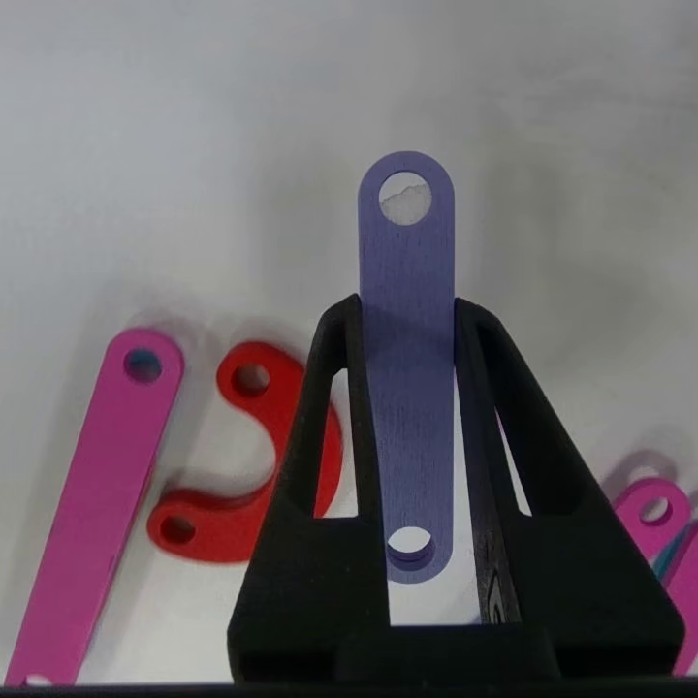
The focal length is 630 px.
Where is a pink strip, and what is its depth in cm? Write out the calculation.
Position in the image: (143, 362)
Edges: (60, 501), (131, 524)
Size in pixels = √((131 − 60)² + (524 − 501)²) = 75 px
Real size ≈ 2.0 cm
Depth = focal length × real size / size in pixels = 630 × 2.0 / 75 = 16.8 cm
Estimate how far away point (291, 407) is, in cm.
16.9
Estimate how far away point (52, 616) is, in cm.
18.1
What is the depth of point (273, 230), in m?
0.16
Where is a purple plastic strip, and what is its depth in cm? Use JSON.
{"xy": [406, 253], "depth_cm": 11.8}
